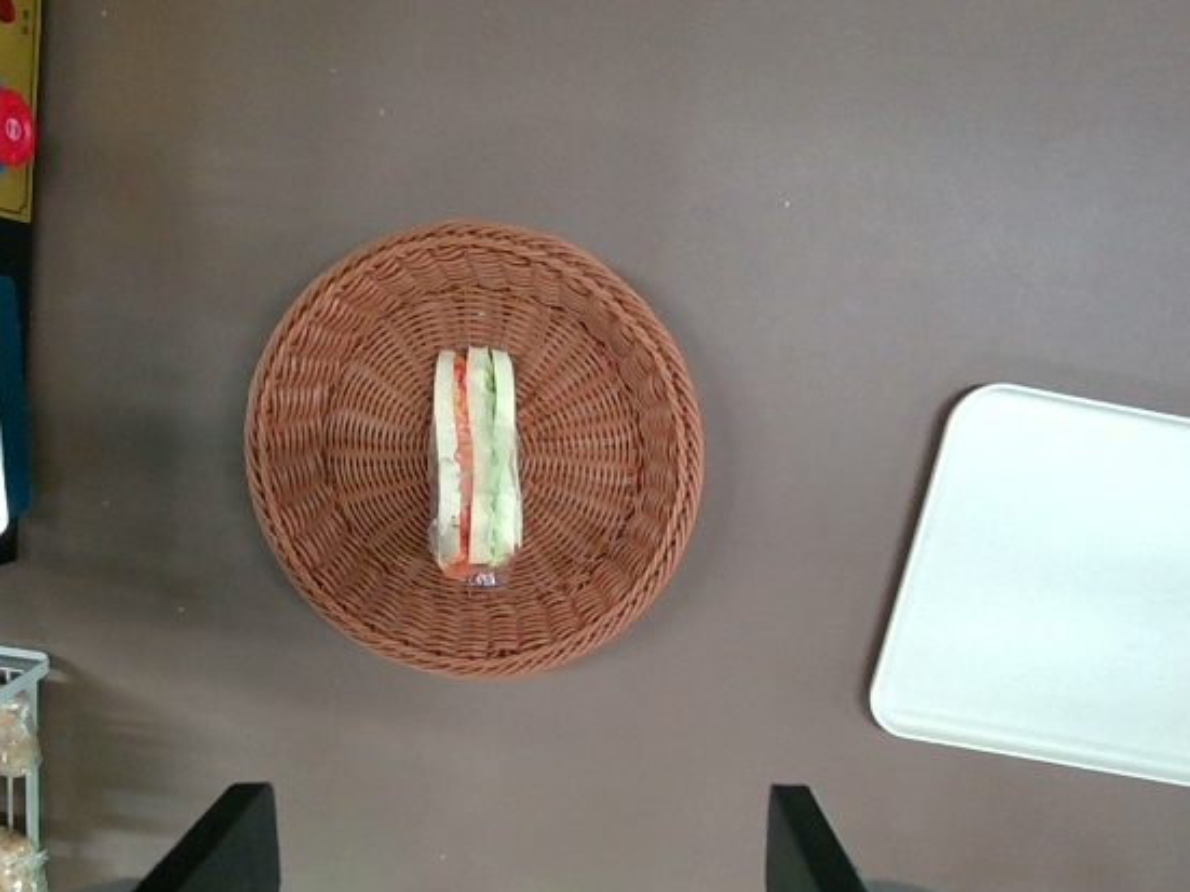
Query: Pick the larger one by real-world size: the sandwich or the round reddish-brown wicker basket seen at <337, 426>.
1. the sandwich 2. the round reddish-brown wicker basket
Result: 2
Query: I need the sandwich at the tray seen at <1083, 620>. Do I move it left or right in the picture?
1. left 2. right
Result: 2
Query: The tray seen at <1083, 620> stays put; if you carried the round reddish-brown wicker basket seen at <337, 426> there, would you move it right or left across the image?
1. left 2. right
Result: 2
Query: The round reddish-brown wicker basket seen at <337, 426> won't move. To reach it, does the tray seen at <1083, 620> go up or down in the image?
1. up 2. down
Result: 1
